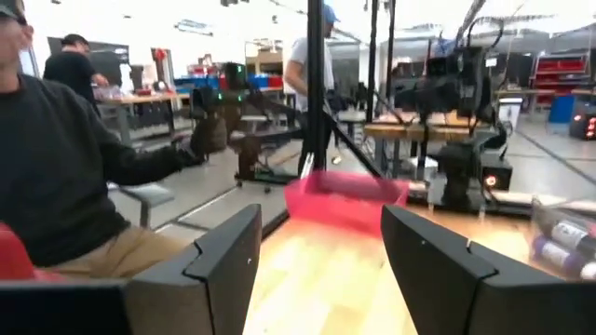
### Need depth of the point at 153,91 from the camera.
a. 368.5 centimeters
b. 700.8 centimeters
a

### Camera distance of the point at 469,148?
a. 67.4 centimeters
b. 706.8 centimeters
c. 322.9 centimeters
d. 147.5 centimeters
a

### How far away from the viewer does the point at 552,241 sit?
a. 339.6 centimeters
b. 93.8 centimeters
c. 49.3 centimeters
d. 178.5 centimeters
c

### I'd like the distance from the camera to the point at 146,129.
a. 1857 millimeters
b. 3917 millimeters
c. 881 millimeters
b

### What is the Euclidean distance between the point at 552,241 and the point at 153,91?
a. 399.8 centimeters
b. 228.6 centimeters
a

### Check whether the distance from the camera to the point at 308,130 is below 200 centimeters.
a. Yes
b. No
a

